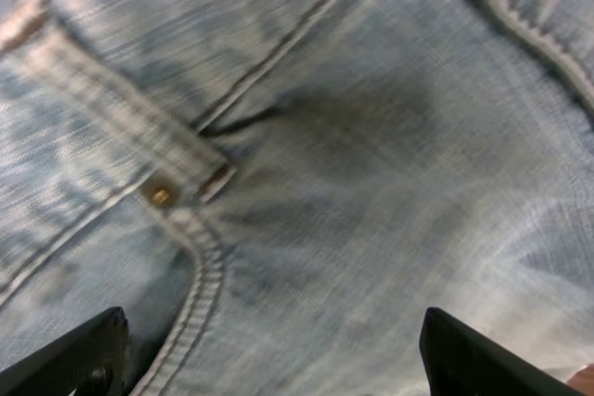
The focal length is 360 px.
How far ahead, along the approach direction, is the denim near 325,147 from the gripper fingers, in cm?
Approximately 3.4 cm.
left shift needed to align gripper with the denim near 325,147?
No
